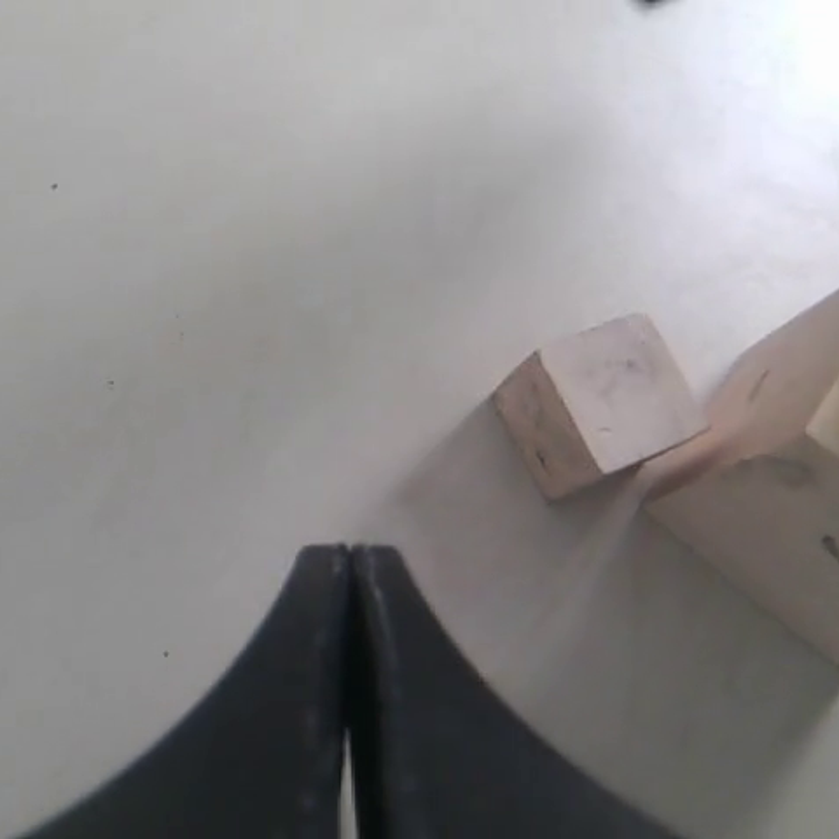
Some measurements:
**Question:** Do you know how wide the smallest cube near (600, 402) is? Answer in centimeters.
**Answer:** 5.2 cm

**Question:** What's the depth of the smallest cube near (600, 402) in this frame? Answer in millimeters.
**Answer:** 240 mm

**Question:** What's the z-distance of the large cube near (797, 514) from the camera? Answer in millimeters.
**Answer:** 225 mm

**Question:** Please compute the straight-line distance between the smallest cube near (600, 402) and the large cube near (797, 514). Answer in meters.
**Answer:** 0.056 m

